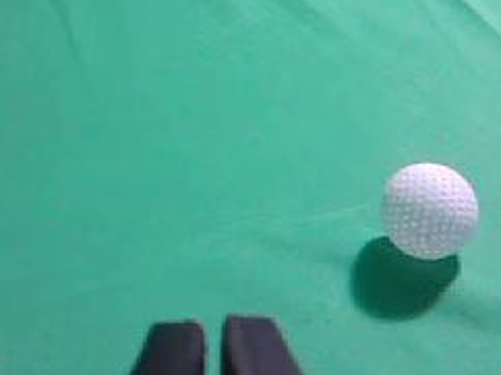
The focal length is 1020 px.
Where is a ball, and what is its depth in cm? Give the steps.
Location: (431, 206)
Edge pixels: (431, 164), (431, 260)
Apparent size = 260 - 164 = 96 px
Actual size ~ 3.9 cm
Distance from the camera = focal length * actual size / apparent size = 1020 * 3.9 / 96 = 41.4 cm
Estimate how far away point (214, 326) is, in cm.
41.5
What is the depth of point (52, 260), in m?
0.456
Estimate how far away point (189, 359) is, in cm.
10.4
